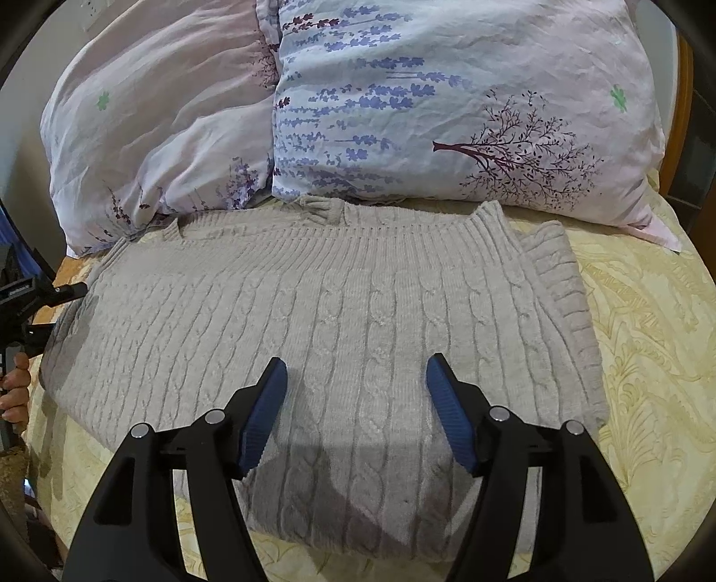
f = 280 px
sweater visible = Y.
measured depth of the point at [252, 327] (cm) = 15
pillows in view = Y.
